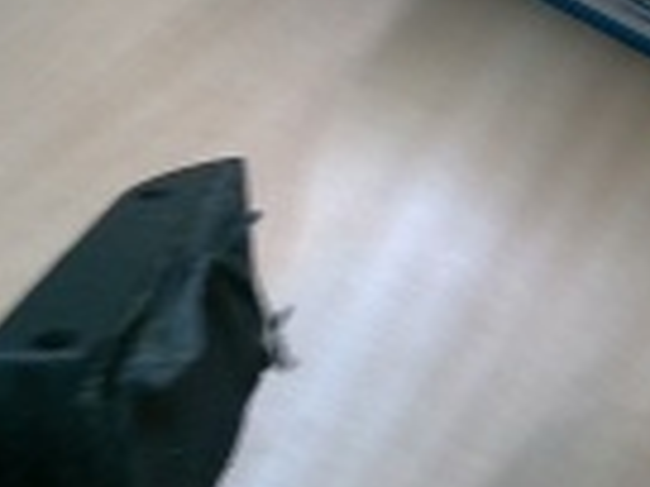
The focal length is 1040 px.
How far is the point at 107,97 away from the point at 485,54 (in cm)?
6.2

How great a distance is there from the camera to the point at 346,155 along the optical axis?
161 mm

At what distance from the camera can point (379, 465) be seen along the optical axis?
0.441 feet

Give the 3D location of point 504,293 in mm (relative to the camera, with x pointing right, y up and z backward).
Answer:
(25, -7, -142)

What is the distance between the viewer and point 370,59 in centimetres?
17.0

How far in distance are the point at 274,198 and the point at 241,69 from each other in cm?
2.7

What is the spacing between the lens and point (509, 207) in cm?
15.0

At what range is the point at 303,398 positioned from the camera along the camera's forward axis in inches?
5.58

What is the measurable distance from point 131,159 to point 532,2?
0.227 ft

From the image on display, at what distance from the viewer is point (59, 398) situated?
0.243ft

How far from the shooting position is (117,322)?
0.257ft

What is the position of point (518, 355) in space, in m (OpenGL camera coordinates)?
(0.026, -0.015, -0.137)

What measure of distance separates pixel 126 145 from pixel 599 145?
2.93 inches

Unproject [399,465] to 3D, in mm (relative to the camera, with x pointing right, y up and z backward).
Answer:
(10, -29, -134)

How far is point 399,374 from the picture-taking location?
140 millimetres

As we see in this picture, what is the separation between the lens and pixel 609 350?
13.4cm
